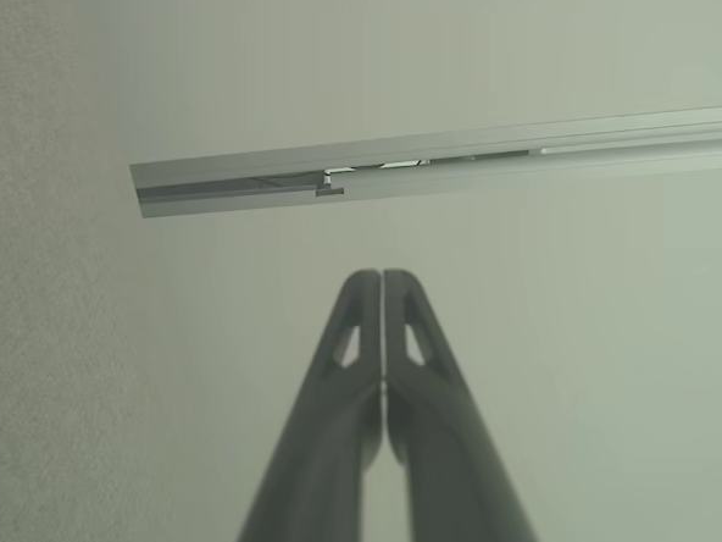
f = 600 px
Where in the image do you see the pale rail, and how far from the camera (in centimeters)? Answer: (586, 147), 71.7 cm
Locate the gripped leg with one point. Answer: I don't see any gripped leg in this image.
